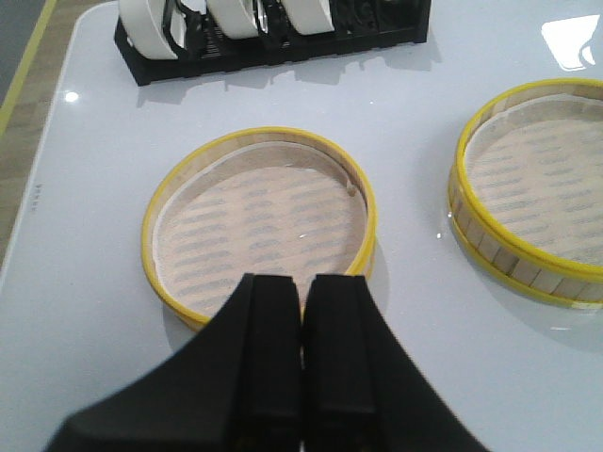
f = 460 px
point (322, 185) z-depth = 19.2 in
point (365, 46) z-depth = 24.5 in
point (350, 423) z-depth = 2.8 in
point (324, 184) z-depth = 19.2 in
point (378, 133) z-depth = 21.6 in
